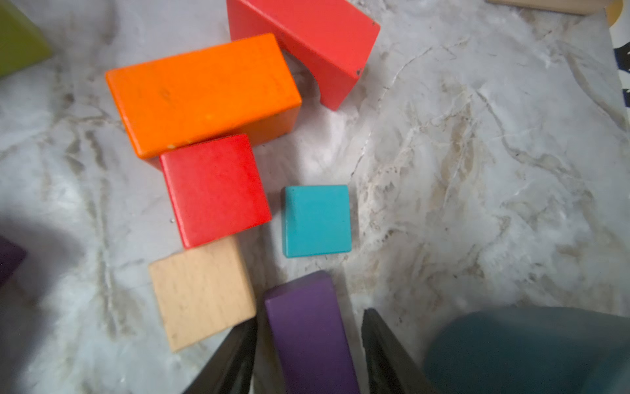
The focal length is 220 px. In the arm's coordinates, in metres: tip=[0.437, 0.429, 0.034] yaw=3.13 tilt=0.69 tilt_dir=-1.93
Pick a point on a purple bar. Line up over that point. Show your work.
Purple bar: at (300, 304)
Spot straight below the gripper: (311, 321)
Gap right in the image ≈ -0.006 m
Gap up in the image ≈ 0.008 m
Image right, in the arm's axes = (cos(yaw), sin(yaw)) = (cos(3.13), sin(3.13)) = (-1.000, 0.012)
Image up, in the arm's axes = (-sin(yaw), cos(yaw)) = (-0.012, -1.000)
Move = gap right × image right + gap up × image up = -0.006 × (-1.000, 0.012) + 0.008 × (-0.012, -1.000) = (0.006, -0.008) m
Target = tip + move = (0.437, 0.429) + (0.006, -0.008) = (0.443, 0.421) m
Distance to move = √(0.006² + (-0.008)²) = 0.010 m
Lined up to begin with (within 0.02 m)? 0.010 < 0.02, so yes
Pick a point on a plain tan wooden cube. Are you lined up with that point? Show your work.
Plain tan wooden cube: at (202, 286)
Spot straight below the gripper: (311, 321)
Gap right in the image ≈ -0.043 m
Gap up in the image ≈ 0.017 m
Image right, in the arm's axes = (cos(yaw), sin(yaw)) = (cos(3.13), sin(3.13)) = (-1.000, 0.012)
Image up, in the arm's axes = (-sin(yaw), cos(yaw)) = (-0.012, -1.000)
Move = gap right × image right + gap up × image up = -0.043 × (-1.000, 0.012) + 0.017 × (-0.012, -1.000) = (0.043, -0.018) m
Target = tip + move = (0.437, 0.429) + (0.043, -0.018) = (0.480, 0.411) m
Distance to move = √(0.043² + (-0.018)²) = 0.047 m
Lined up (within 0.02 m)? 0.047 ≥ 0.02, so no
